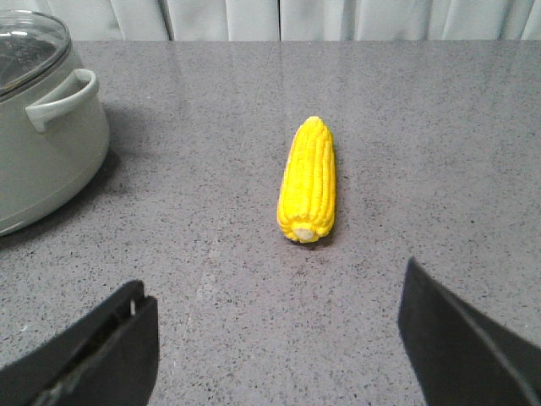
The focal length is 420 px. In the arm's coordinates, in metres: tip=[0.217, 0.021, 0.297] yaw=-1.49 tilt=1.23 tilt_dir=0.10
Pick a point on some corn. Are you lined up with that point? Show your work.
Corn: at (308, 180)
Where the gripper would land if lowered straight down: below the picture
Gap right in the picture ≈ 0.022 m
Gap up in the picture ≈ 0.225 m
Picture right, in the arm's axes = (cos(yaw), sin(yaw)) = (cos(-1.49), sin(-1.49)) = (0.081, -0.997)
Picture up, in the arm's axes = (-sin(yaw), cos(yaw)) = (0.997, 0.081)
Move = gap right × picture right + gap up × picture up = 0.022 × (0.081, -0.997) + 0.225 × (0.997, 0.081) = (0.226, -0.004) m
Goal = tip + move = (0.217, 0.021) + (0.226, -0.004) = (0.443, 0.017) m
Length of the move = √(0.226² + (-0.004)²) = 0.226 m
Lined up (within 0.02 m)? 0.226 ≥ 0.02, so no
